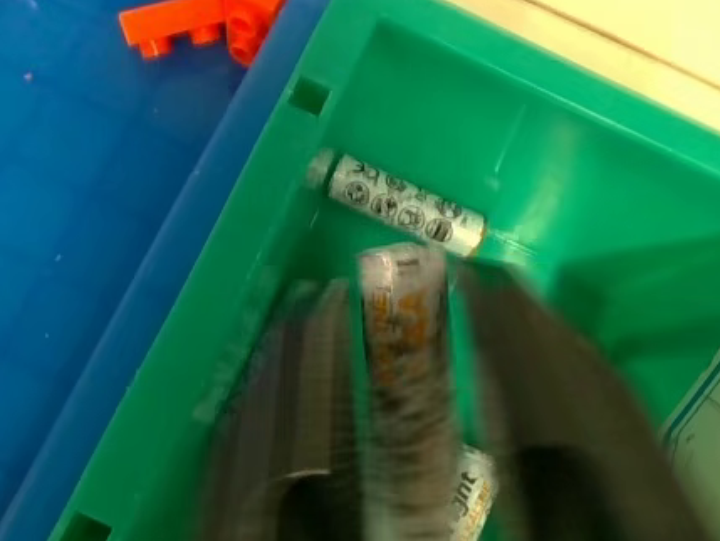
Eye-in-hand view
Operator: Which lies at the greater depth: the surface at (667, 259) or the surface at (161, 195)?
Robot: surface at (161, 195)
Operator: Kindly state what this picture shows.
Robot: The picture shows a robotic or hand-held gripper handling a battery over a green plastic container in which other batteries lie.
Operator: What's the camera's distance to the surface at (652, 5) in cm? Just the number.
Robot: 25.9
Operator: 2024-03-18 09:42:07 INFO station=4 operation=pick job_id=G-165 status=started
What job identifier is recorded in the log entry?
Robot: The recorded job identifier is G-165.
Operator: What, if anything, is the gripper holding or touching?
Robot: The gripper appears to be holding a battery between its fingers.
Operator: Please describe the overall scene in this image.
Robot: A green plastic container holding small cylindrical batteries is seen from above, with blurred dark gripper fingers in the foreground. A blue surface lies to the left, with orange-red plastic toy bricks near the top. A pale surface is visible at the upper right.
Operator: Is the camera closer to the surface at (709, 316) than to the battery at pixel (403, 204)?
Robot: Yes
